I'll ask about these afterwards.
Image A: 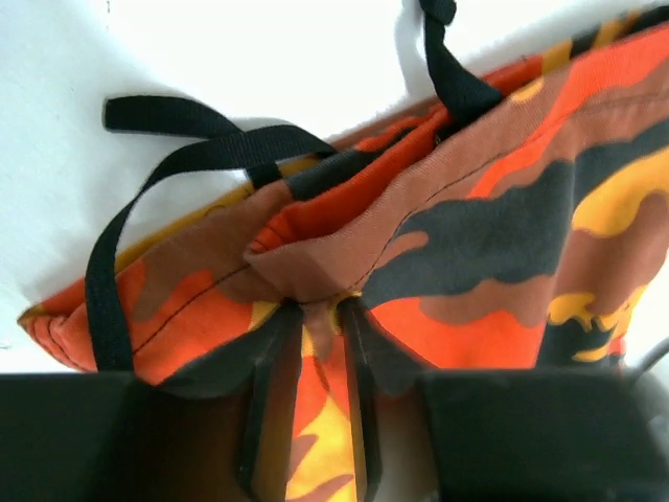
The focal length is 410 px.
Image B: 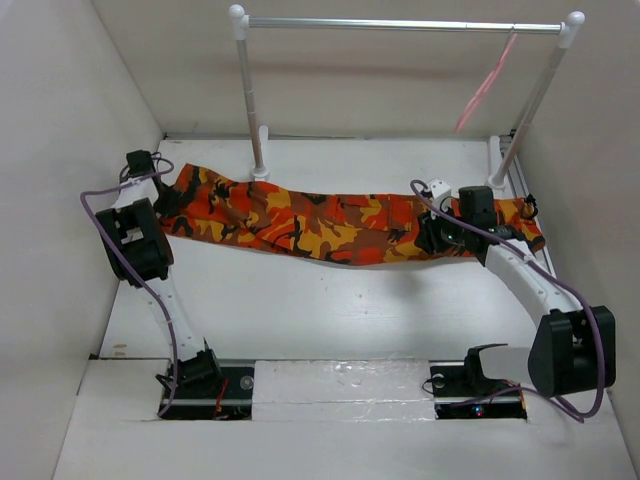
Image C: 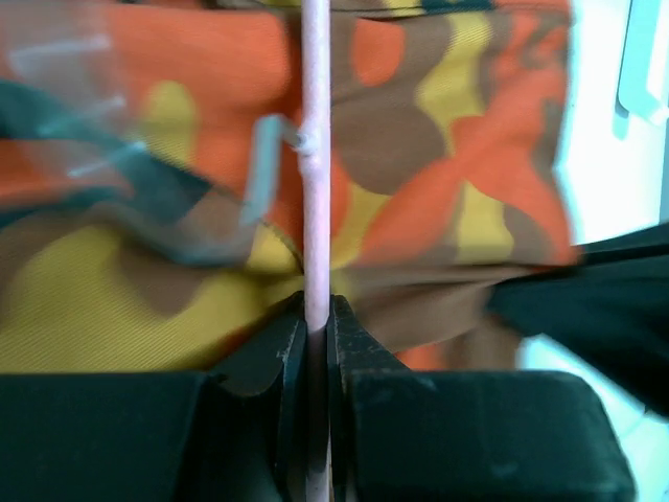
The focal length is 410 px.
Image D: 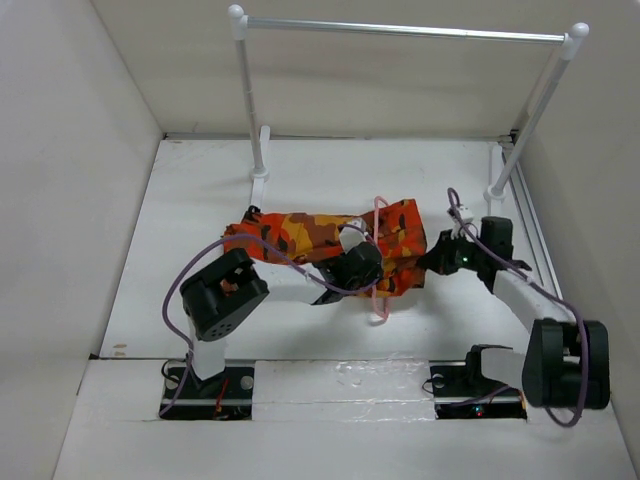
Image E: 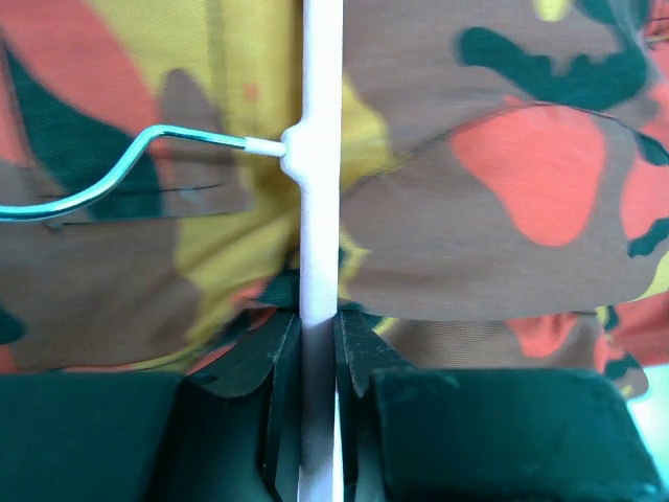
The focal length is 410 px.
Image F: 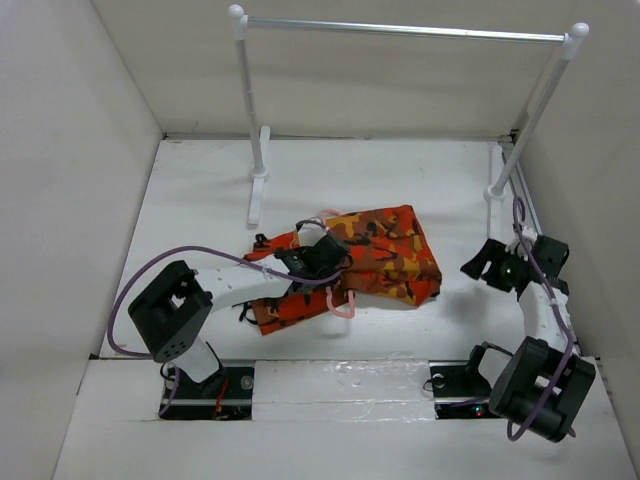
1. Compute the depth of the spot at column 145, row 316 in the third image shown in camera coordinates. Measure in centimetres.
about 9.8cm
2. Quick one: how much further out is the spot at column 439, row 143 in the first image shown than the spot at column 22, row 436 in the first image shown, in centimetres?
about 10.1cm
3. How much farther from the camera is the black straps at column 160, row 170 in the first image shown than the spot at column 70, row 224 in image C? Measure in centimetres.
2.3cm
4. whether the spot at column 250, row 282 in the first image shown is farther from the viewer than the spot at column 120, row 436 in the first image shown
yes
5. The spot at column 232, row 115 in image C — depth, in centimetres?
about 11.1cm
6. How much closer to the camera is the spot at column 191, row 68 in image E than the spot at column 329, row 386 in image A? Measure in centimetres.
3.9cm
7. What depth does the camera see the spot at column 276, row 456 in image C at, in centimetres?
about 6.2cm
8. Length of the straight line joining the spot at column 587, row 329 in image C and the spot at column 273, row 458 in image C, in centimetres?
about 14.4cm
